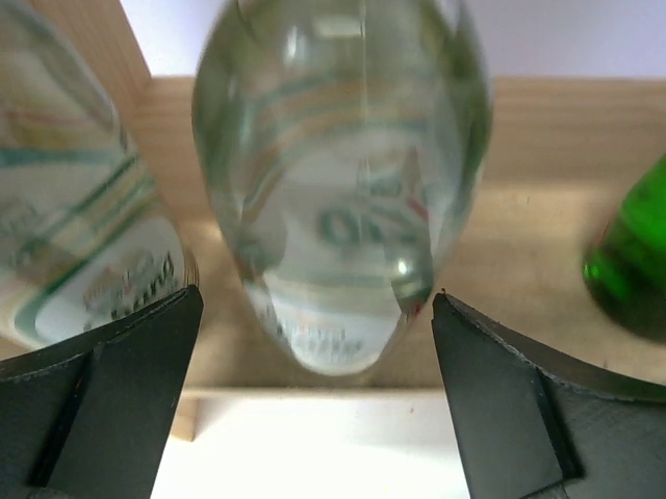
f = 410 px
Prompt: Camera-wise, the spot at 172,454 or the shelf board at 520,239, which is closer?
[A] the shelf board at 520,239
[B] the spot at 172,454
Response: A

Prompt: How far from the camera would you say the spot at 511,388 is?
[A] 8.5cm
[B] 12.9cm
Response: A

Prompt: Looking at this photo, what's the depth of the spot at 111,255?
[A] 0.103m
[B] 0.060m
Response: A

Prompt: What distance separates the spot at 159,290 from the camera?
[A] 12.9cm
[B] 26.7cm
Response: A

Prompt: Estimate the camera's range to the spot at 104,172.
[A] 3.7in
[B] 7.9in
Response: A

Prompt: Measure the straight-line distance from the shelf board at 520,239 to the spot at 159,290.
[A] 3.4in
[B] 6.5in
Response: B

